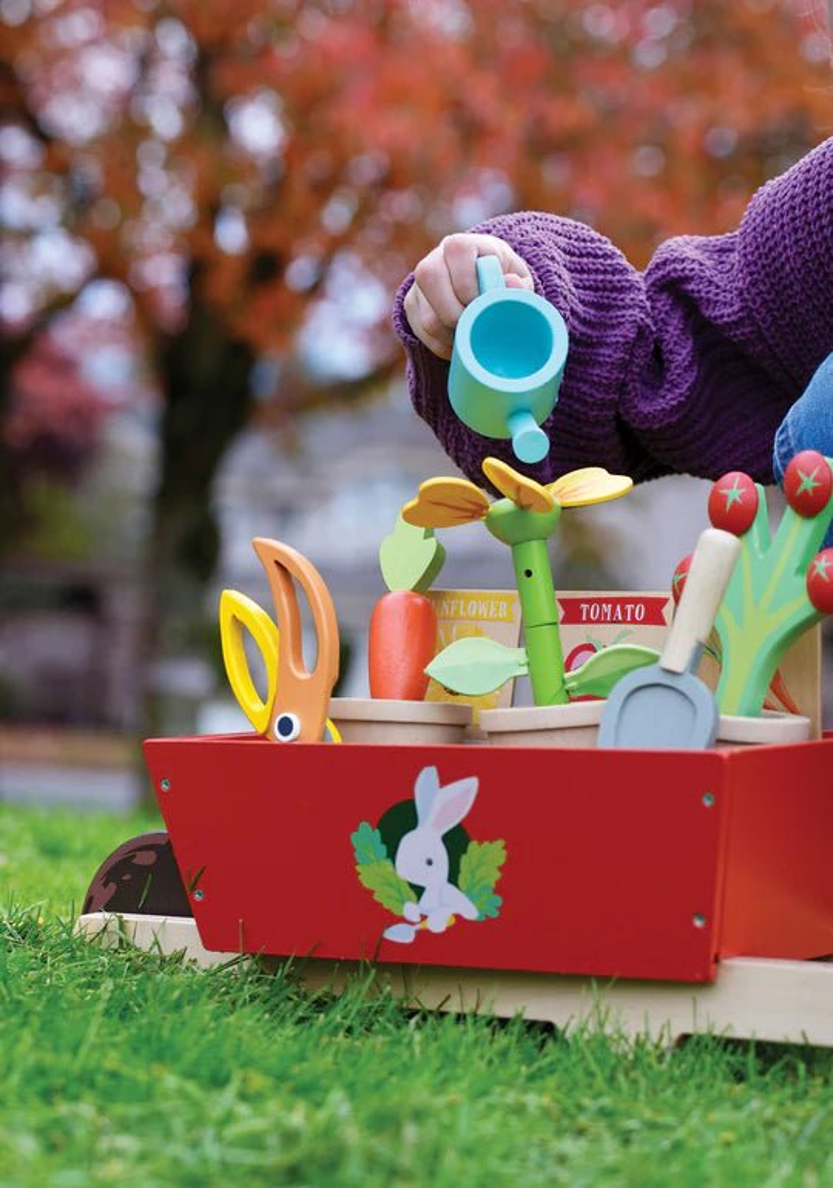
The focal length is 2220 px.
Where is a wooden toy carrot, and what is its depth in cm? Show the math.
Position in the image: (404, 614)
Edge pixels: (395, 699), (412, 526)
Span in pixels = √((412 - 395)² + (699 - 526)²) = 174 px
Real span ≈ 10.5 cm
Distance = focal length · real span / span in pixels = 2220 · 10.5 / 174 = 134.0 cm
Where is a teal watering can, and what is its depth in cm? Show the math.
Position in the image: (508, 363)
Edge pixels: (495, 256), (517, 457)
Span in pixels = √((517 - 495)² + (457 - 256)²) = 202 px
Real span ≈ 11.9 cm
Distance = focal length · real span / span in pixels = 2220 · 11.9 / 202 = 130.8 cm
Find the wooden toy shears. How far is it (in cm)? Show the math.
Position in the image: (283, 650)
Edge pixels: (272, 540), (292, 741)
Span in pixels = √((292 - 272)² + (741 - 540)²) = 202 px
Real span ≈ 11.8 cm
Distance = focal length · real span / span in pixels = 2220 · 11.8 / 202 = 129.7 cm
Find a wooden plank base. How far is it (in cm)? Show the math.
Position in the image: (557, 999)
Edge pixels: (76, 931), (829, 1017)
Span in pixels = √((829 - 76)² + (1017 - 931)²) = 758 px
Real span ≈ 40.3 cm
Distance = focal length · real span / span in pixels = 2220 · 40.3 / 758 = 118.0 cm
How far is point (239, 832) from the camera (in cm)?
125.1
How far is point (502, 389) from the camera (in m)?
1.29
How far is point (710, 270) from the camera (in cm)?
152.4
